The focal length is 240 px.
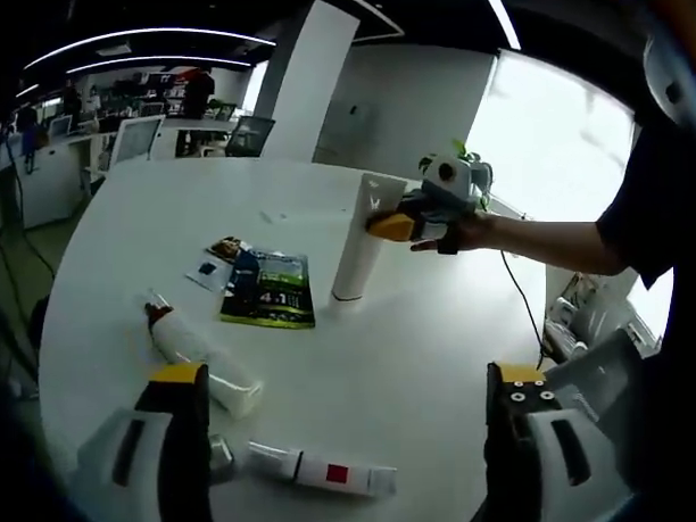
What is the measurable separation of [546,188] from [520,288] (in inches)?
76.16

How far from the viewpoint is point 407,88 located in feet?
7.852

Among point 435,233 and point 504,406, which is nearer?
point 504,406

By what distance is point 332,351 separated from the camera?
0.262m

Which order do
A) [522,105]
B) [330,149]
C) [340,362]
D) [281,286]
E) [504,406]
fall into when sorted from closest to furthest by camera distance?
[504,406]
[340,362]
[281,286]
[522,105]
[330,149]

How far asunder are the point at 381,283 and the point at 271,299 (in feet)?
0.633

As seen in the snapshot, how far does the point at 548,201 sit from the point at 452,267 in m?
2.123

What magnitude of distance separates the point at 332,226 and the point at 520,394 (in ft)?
1.666

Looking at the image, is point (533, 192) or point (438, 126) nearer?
point (533, 192)

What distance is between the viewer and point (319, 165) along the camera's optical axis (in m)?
1.138

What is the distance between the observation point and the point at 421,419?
209 mm

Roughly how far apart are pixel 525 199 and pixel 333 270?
7.904 feet

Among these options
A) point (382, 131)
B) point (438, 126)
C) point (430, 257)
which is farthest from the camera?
point (382, 131)

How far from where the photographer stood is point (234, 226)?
42.2 centimetres

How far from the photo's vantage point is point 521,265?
83.0cm

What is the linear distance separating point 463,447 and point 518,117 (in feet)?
9.098

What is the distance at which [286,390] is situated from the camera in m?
0.203

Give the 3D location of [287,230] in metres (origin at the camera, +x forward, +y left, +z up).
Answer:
(0.469, 0.122, 0.061)

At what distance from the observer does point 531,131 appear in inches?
63.59

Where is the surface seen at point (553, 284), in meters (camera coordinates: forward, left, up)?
(1.669, -1.974, -0.238)

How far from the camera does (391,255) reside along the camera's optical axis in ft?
1.682

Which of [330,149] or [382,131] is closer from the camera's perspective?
[382,131]

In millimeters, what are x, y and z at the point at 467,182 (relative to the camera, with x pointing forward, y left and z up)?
(262, -150, 98)
